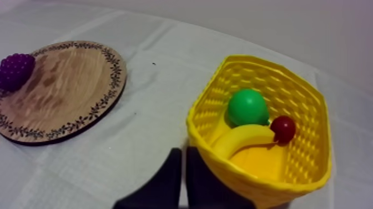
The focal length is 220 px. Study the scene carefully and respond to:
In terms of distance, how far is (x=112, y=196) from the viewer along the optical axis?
247 mm

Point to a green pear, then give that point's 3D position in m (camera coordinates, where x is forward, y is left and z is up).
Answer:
[248, 107], at (0.335, -0.088, -0.002)

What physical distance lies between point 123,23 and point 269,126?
0.50m

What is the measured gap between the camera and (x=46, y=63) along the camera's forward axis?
40.9cm

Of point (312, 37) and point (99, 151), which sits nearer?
point (99, 151)

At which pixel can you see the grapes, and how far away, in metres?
(16, 70), 0.323 metres

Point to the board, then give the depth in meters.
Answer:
(66, 89), 0.363 meters

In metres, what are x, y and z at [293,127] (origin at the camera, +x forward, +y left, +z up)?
(0.334, -0.169, -0.037)

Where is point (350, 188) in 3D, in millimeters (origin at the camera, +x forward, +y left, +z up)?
(301, -294, -155)

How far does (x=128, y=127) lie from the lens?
1.087 ft

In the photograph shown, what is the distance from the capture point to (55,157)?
265 mm

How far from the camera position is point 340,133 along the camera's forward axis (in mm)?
402

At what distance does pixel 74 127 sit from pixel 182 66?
265 mm

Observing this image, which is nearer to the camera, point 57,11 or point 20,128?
point 20,128

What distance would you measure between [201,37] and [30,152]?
0.51m

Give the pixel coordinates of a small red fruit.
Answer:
(284, 128)

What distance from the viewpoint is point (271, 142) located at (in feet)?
1.12

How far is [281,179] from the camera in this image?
297 millimetres

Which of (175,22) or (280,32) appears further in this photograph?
(175,22)

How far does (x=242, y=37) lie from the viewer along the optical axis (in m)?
0.62

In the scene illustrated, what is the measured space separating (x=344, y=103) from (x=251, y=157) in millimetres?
375

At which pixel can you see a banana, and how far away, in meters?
[245,139], 0.318 meters
